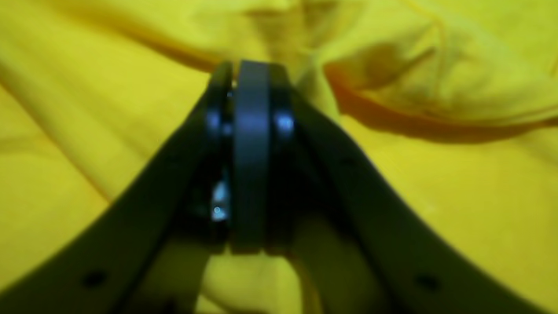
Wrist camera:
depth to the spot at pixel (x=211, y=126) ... 90 mm
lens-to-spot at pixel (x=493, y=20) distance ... 157 mm
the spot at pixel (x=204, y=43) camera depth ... 139 mm
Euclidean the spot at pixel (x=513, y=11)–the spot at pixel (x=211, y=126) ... 130 mm
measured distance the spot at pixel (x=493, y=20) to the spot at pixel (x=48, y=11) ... 158 mm
